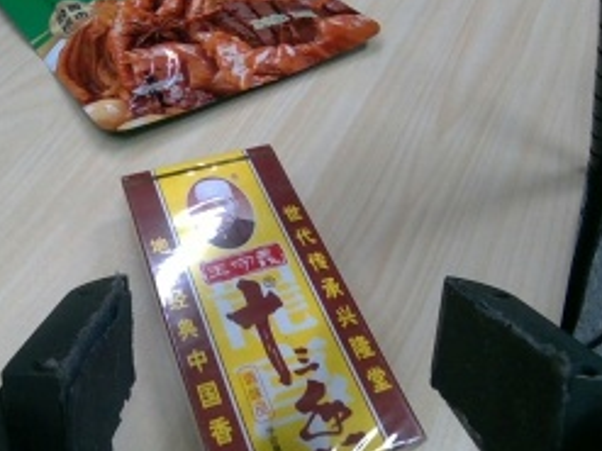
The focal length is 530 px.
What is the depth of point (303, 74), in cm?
26.6
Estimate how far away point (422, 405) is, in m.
0.17
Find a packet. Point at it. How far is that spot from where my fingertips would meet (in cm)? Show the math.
Where the fingertips would meet: at (284, 315), depth ≈ 11.4 cm
Packet: at (301, 408), depth ≈ 14.7 cm
Forward = object depth − fingertip depth = 14.7 − 11.4 = 3.3 cm
Right of the fingertips ≈ 0.8 cm
Down from the fingertips ≈ 2.8 cm
Straight-line distance = √(forward² + right² + down²) = √(3.3² + 0.8² + 2.8²) = 4.4 cm
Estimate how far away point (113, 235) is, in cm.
20.7
